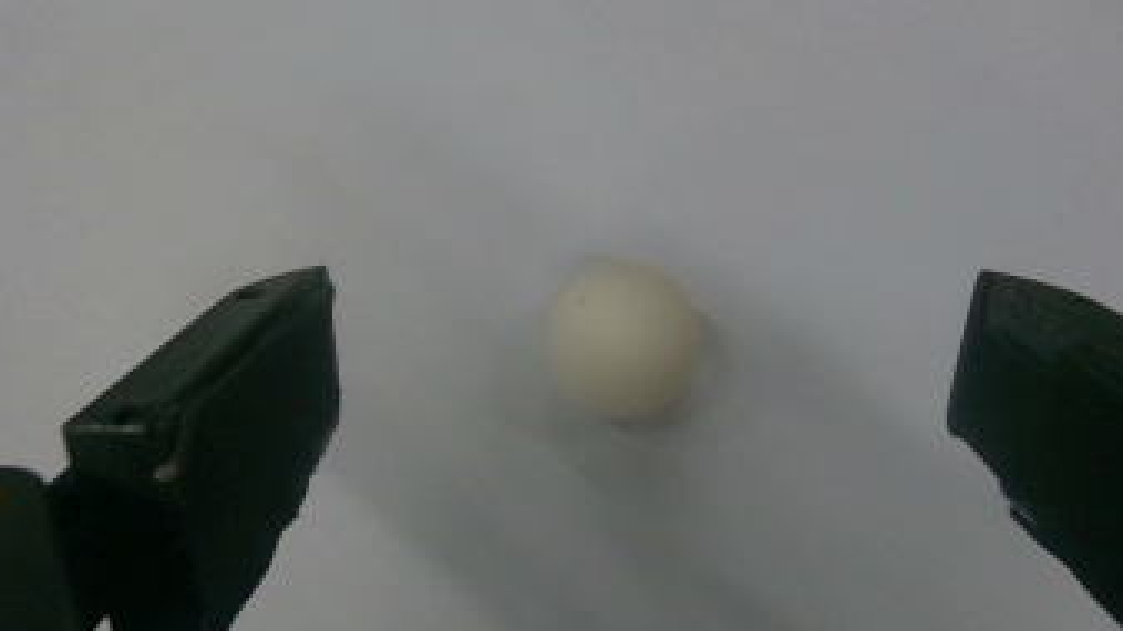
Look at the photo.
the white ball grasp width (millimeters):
36
